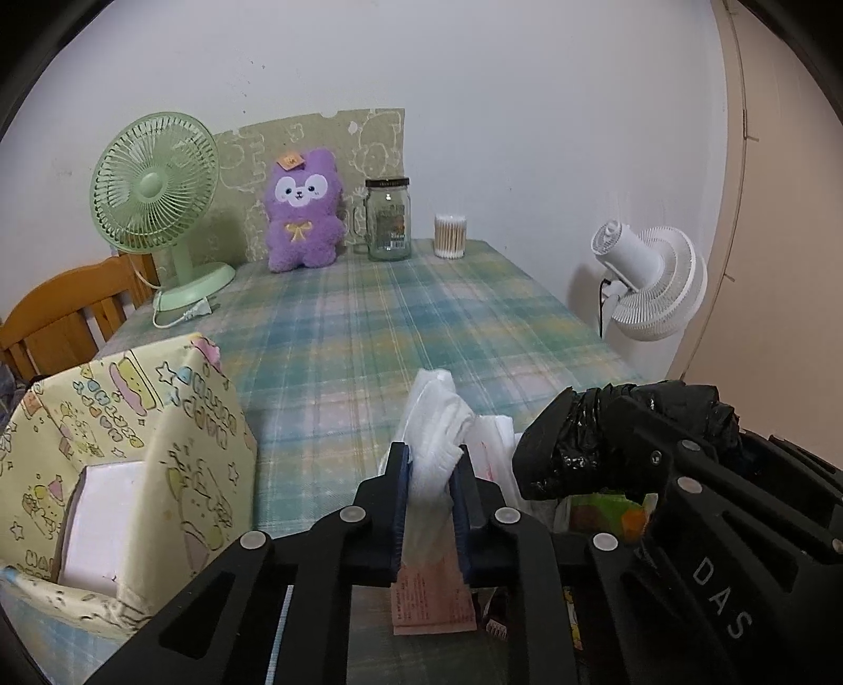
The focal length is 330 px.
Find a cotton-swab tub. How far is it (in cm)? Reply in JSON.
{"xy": [449, 235], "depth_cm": 51.4}
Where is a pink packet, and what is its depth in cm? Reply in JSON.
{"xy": [432, 601], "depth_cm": 12.6}
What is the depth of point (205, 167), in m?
0.319
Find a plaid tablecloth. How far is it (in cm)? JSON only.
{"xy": [395, 316], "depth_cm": 36.3}
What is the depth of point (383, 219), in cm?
48.0
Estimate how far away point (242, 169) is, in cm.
45.4
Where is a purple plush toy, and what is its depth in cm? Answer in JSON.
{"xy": [303, 211], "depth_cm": 45.4}
